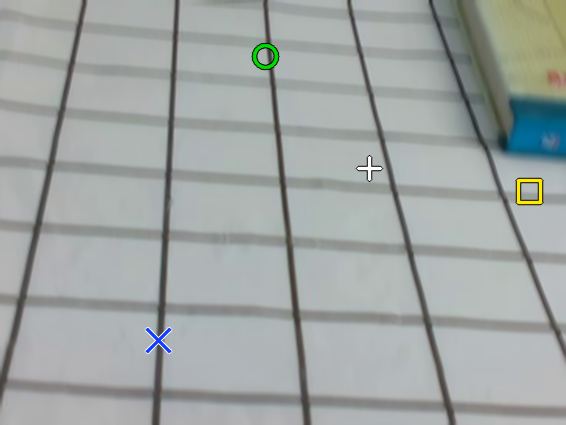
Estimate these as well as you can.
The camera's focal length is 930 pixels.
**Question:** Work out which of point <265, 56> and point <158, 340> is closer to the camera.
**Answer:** Point <158, 340>

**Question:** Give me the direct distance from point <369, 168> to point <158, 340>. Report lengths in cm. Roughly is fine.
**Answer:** 14 cm

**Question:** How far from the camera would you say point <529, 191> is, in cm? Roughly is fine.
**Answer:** 41 cm

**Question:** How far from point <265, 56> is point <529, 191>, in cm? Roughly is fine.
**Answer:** 14 cm

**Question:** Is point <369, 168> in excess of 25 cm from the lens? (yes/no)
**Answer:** Yes

